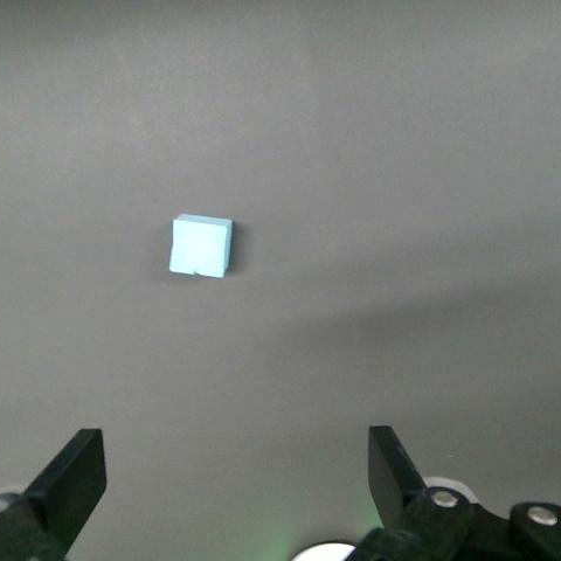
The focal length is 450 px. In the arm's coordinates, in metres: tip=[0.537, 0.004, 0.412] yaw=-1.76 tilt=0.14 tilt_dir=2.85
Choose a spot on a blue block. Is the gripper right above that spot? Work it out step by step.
Blue block: pixel (201, 239)
Going straight down, the gripper lands at: (263, 258)
Offset right in the image ≈ -0.067 m
Offset up in the image ≈ 0.035 m
Image right, in the arm's axes = (cos(yaw), sin(yaw)) = (cos(-1.76), sin(-1.76)) = (-0.188, -0.982)
Image up, in the arm's axes = (-sin(yaw), cos(yaw)) = (0.982, -0.188)
Move = offset right × image right + offset up × image up = -0.067 × (-0.188, -0.982) + 0.035 × (0.982, -0.188) = (0.047, 0.059) m
Target = tip + move = (0.537, 0.004) + (0.047, 0.059) = (0.584, 0.063) m
Length of the move = √(0.047² + 0.059²) = 0.075 m
Lined up (within 0.02 m)? 0.075 ≥ 0.02, so no
